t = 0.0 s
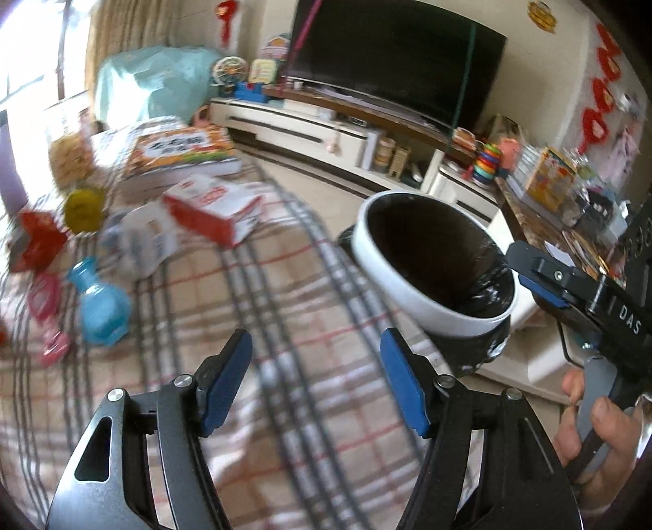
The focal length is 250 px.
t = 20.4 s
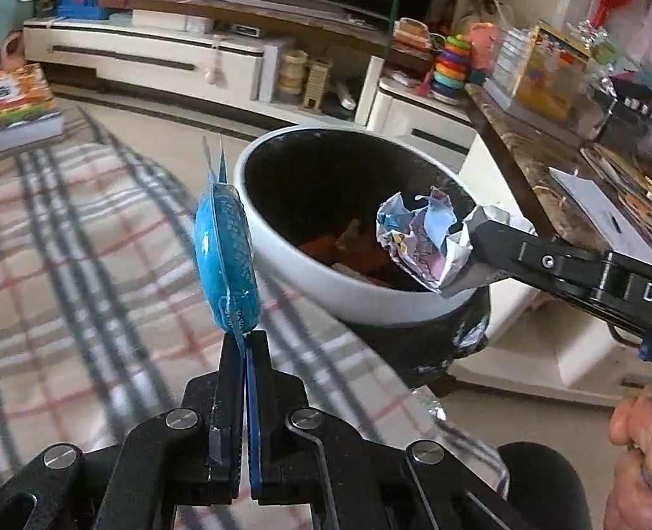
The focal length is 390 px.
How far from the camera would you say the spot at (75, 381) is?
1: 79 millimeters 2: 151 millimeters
2
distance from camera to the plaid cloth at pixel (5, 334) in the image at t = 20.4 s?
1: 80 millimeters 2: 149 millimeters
2
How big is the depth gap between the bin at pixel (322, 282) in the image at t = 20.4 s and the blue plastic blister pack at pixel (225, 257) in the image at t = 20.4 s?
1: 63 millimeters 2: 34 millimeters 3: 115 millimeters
3
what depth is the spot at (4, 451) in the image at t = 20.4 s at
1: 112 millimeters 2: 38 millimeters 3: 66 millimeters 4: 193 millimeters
1
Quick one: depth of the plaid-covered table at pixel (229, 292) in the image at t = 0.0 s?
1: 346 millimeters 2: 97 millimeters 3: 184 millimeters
3
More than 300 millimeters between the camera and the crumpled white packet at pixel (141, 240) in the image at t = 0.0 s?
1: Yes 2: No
2
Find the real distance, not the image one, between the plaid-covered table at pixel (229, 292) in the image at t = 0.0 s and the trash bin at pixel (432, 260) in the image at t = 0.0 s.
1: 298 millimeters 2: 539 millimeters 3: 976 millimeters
1
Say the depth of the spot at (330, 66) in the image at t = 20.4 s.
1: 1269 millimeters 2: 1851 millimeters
1
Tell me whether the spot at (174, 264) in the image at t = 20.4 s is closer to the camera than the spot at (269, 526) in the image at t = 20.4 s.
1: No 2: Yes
1
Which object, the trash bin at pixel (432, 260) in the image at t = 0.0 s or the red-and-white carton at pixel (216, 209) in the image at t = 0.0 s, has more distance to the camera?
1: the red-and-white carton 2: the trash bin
2
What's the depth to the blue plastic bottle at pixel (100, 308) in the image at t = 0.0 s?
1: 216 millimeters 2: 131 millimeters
2
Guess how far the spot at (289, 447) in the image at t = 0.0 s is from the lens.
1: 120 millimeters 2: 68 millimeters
1
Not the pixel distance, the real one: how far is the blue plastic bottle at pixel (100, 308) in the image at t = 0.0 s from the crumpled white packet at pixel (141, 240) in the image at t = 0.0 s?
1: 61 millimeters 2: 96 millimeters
1
